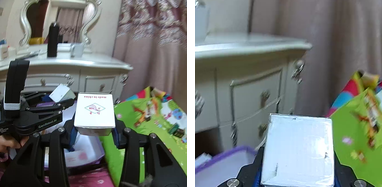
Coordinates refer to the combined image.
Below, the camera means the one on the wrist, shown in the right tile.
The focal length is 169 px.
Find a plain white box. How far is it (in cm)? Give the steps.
Position in the image: (298, 154)
Edge pixels: (264, 151), (334, 157)
Span in the image = √((334 − 264)² + (157 − 151)²) = 70 px
Physical span ≈ 4.0 cm
Depth = focal length × physical span ÷ span in the image = 169 × 4.0 ÷ 70 = 9.7 cm
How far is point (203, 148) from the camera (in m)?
0.46
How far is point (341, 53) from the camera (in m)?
0.69
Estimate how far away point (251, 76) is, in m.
0.42
